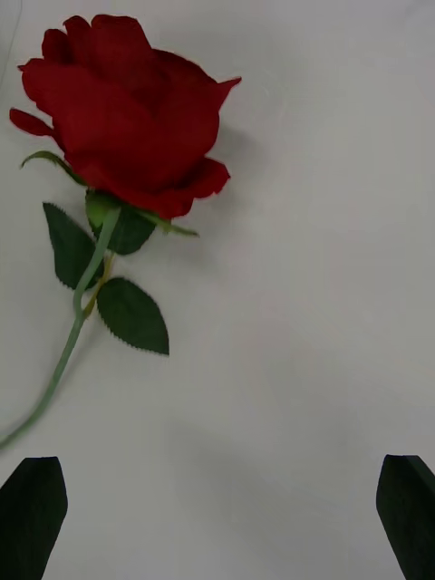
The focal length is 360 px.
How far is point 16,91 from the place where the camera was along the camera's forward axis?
0.194 m

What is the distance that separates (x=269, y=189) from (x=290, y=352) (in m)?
0.097

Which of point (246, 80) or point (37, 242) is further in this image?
point (37, 242)

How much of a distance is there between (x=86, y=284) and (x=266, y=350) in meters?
0.113

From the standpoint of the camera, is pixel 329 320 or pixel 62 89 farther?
pixel 329 320

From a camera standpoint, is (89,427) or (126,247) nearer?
(126,247)

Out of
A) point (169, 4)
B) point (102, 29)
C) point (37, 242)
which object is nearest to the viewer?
point (102, 29)

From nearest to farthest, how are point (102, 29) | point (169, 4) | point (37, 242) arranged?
point (102, 29) → point (169, 4) → point (37, 242)

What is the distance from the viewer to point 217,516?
0.858ft

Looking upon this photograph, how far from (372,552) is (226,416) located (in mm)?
148

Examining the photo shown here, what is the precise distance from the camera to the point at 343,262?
0.644ft

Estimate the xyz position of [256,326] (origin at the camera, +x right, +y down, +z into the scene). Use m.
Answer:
(0.026, 0.021, 0.214)

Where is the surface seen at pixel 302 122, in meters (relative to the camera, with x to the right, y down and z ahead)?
(0.045, -0.085, 0.179)

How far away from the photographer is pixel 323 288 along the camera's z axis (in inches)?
7.94

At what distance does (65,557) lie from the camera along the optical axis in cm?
29.9

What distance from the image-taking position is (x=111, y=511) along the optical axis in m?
0.275

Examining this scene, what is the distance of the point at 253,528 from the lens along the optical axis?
0.854 feet

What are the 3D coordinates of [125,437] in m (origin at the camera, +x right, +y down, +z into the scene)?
(-0.062, 0.104, 0.252)

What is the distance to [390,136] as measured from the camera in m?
0.175

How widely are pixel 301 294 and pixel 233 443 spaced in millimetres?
114

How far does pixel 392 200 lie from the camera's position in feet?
0.602

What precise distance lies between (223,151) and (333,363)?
5.42 inches

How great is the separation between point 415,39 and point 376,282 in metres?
0.116
